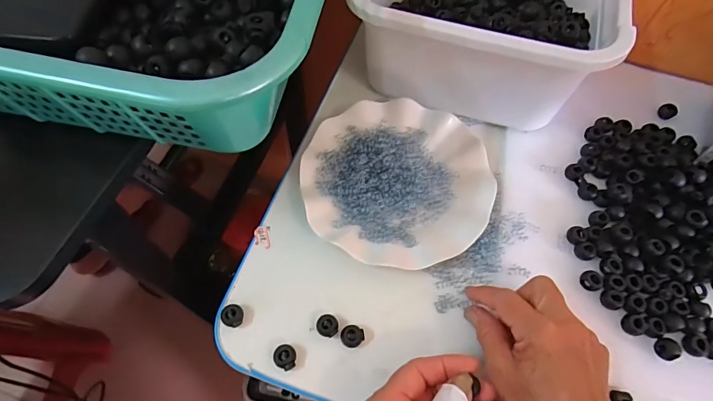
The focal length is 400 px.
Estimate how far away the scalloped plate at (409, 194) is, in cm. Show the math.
Edges: (299, 183), (497, 183)
Real size: about 19.5 cm
Apparent size = 497 - 299 = 198 px
Depth = focal length * real size / apparent size = 400 * 19.5 / 198 = 39.4 cm
